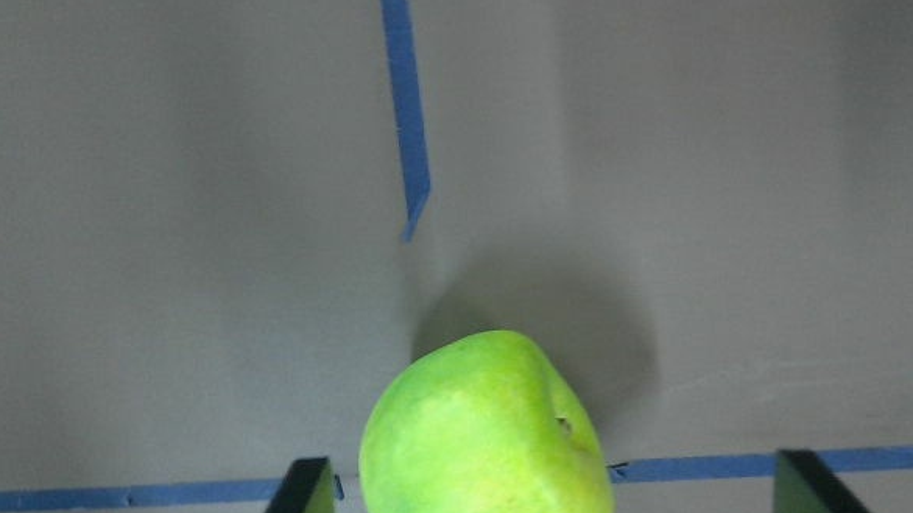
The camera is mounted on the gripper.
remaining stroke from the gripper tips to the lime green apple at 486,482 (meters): 0.043
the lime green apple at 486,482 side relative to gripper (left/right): left
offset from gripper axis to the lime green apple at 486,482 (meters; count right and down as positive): -0.014, 0.025
